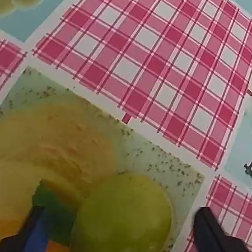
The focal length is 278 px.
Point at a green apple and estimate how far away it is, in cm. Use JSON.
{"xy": [123, 230], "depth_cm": 10.0}
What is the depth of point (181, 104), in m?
0.153
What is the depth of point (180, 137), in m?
0.149
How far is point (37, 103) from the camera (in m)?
0.131
